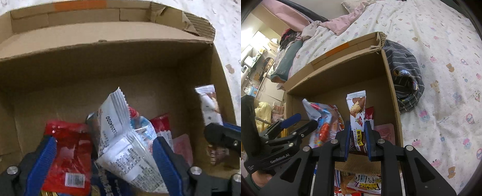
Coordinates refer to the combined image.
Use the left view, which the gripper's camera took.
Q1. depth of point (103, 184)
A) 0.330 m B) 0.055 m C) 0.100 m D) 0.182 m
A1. D

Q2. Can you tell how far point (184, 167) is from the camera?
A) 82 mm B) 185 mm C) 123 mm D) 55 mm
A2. A

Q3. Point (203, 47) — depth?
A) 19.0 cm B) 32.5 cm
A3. A

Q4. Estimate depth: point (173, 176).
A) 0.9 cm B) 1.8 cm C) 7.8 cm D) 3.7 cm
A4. C

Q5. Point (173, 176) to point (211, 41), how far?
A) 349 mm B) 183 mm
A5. B

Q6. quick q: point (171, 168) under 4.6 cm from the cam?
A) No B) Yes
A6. A

